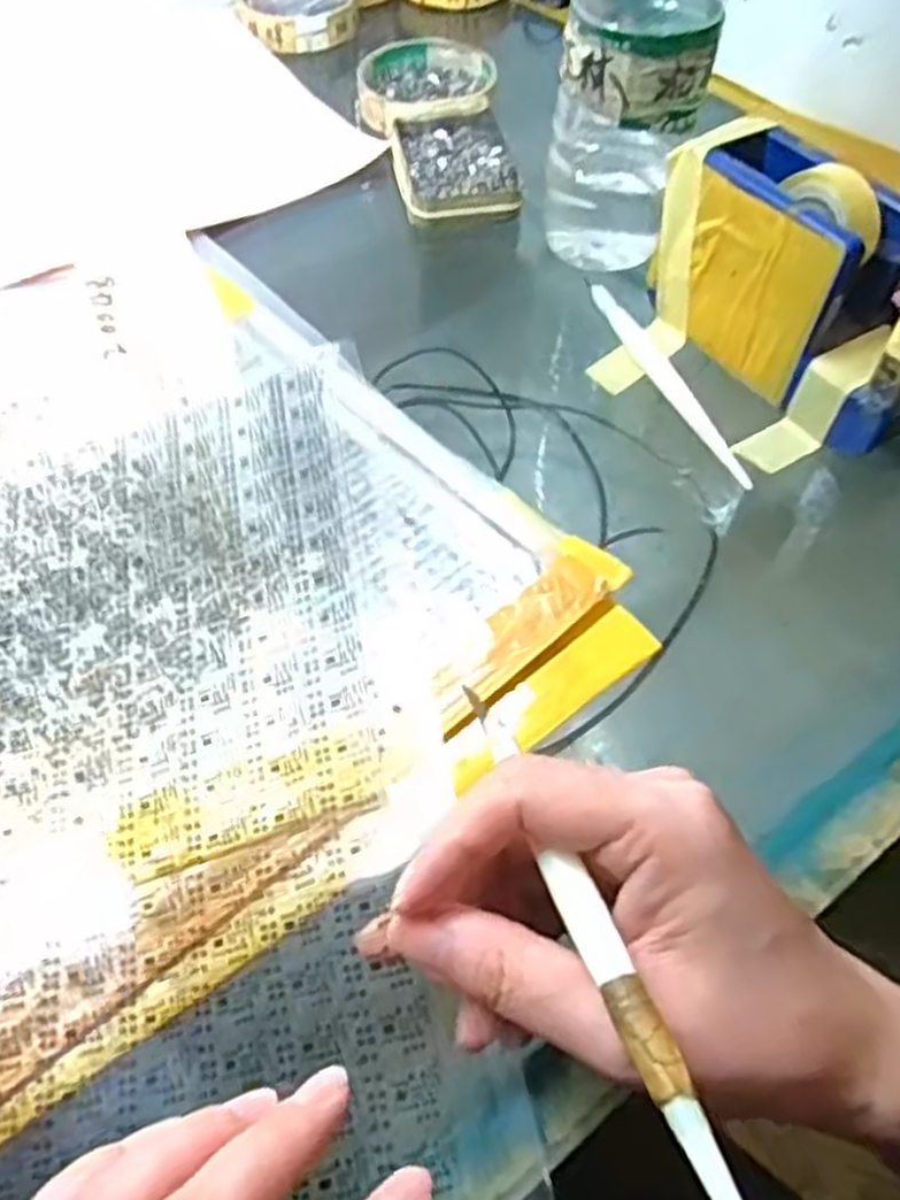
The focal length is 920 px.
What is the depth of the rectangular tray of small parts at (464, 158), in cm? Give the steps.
Endpoints: (394, 175), (513, 160)
Real size ≈ 6.6 cm
Apparent size = √((513 − 394)² + (175 − 160)²) = 120 px
Distance = focal length × real size ÷ apparent size = 920 × 6.6 ÷ 120 = 50.6 cm
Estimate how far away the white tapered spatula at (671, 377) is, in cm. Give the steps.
Endpoints: (594, 284), (749, 490)
Real size ≈ 11.3 cm
Apparent size = √((749 − 594)² + (490 − 284)²) = 258 px
Distance = focal length × real size ÷ apparent size = 920 × 11.3 ÷ 258 = 40.3 cm
